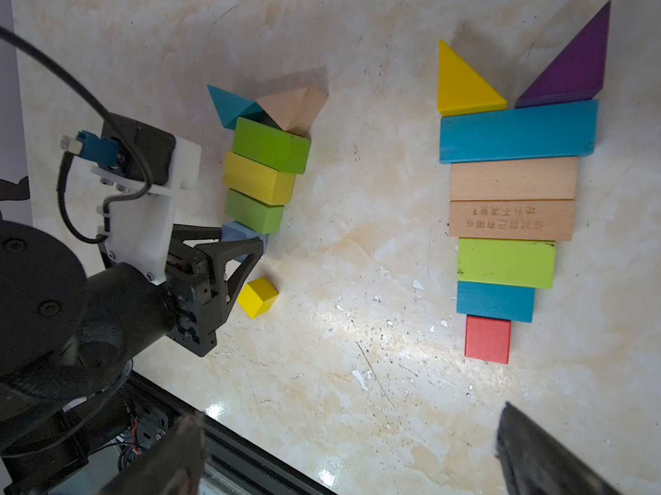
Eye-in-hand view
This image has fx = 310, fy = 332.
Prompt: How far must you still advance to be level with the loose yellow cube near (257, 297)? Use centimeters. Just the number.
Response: 18.8

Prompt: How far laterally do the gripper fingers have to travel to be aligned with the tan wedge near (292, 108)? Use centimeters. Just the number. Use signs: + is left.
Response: 5.1

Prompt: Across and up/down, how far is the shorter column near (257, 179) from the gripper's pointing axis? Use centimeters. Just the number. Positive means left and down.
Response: (8.6, -2.5)

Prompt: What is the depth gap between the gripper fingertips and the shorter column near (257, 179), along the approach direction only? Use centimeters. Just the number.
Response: 20.8

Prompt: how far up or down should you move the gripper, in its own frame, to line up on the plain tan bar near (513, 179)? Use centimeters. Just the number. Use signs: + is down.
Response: -4.1

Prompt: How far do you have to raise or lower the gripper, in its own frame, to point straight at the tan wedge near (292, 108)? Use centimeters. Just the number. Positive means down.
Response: -7.9

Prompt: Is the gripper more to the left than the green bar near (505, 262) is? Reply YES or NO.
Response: YES

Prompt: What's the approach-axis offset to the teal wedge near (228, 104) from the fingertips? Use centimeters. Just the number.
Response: 23.7

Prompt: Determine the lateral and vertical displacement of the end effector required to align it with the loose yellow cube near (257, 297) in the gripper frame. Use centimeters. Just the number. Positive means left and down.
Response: (9.4, 7.8)

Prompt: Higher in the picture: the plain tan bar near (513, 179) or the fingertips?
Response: the plain tan bar near (513, 179)

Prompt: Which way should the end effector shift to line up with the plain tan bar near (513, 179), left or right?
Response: right

